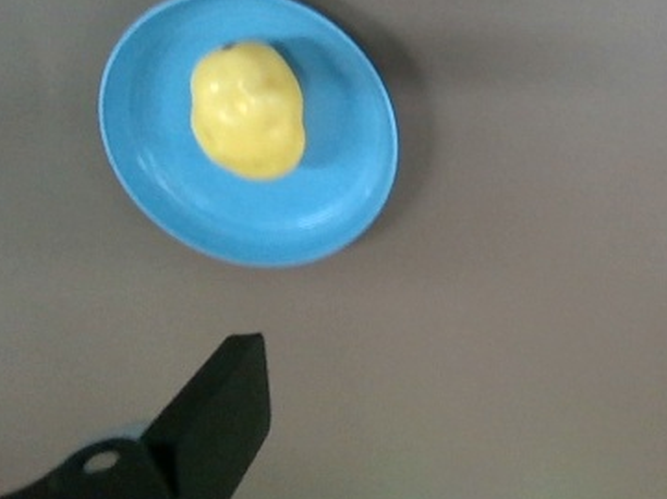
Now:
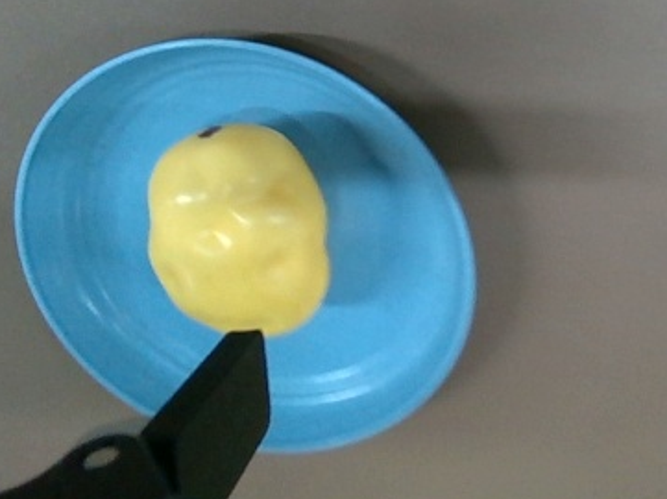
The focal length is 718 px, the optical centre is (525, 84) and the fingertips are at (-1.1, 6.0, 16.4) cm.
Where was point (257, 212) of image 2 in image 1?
[260, 94]
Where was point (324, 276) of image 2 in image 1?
[302, 141]
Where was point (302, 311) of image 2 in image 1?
[288, 161]
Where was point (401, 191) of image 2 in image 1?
[353, 91]
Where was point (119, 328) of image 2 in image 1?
[164, 183]
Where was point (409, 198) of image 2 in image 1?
[357, 96]
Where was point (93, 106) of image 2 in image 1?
[149, 34]
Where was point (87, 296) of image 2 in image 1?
[144, 162]
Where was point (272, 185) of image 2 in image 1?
[269, 77]
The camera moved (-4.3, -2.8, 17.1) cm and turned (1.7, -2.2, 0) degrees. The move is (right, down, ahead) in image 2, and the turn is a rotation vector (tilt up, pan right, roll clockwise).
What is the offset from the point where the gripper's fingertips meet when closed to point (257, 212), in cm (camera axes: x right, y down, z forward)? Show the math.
Same point in image 1: (260, 94)
Lens distortion: small
With the camera's turn undone = (260, 94) rotated by (-1.7, 2.2, 0) degrees = (291, 115)
Disparity in y = 115 - 212 = -97 px
Pixels from centre = 115 - 84 = 31 px
Depth = (focal length · move down - pixels from centre · move ahead) / disparity = (718 · (-2.8) - 31 · 17.1) / (-97) = (-2010.4 - 530.1) / (-97) = -2540.5 / (-97) = 26.2 cm
Right of the camera = (x - centre x) · depth / focal length = (257 - 525) · 26.2 / 718 = -9.8 cm
Down from the camera = (y - centre y) · depth / focal length = (212 - 84) · 26.2 / 718 = 4.7 cm
Offset = (right, down, depth) - fingertips = (-9.8, 4.7, 26.2) - (-1.1, 6.0, 16.4) = (-8.7, -1.3, 9.8) cm
Between the fingers? no
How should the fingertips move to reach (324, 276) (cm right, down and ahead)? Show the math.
Same point in image 1: (302, 141)
Lens distortion: small
With the camera's turn undone = (302, 141) rotated by (-1.7, 2.2, 0) degrees = (331, 162)
Disparity in y = 162 - 276 = -114 px
Pixels from centre = 162 - 84 = 78 px
Depth = (focal length · move down - pixels from centre · move ahead) / disparity = (718 · (-2.8) - 78 · 17.1) / (-114) = (-2010.4 - 1333.8) / (-114) = -3344.2 / (-114) = 29.3 cm
Right of the camera = (x - centre x) · depth / focal length = (324 - 525) · 29.3 / 718 = -8.2 cm
Down from the camera = (y - centre y) · depth / focal length = (276 - 84) · 29.3 / 718 = 7.8 cm
Offset = (right, down, depth) - fingertips = (-8.2, 7.8, 29.3) - (-1.1, 6.0, 16.4) = (-7.1, 1.8, 12.9) cm
Between the fingers? no
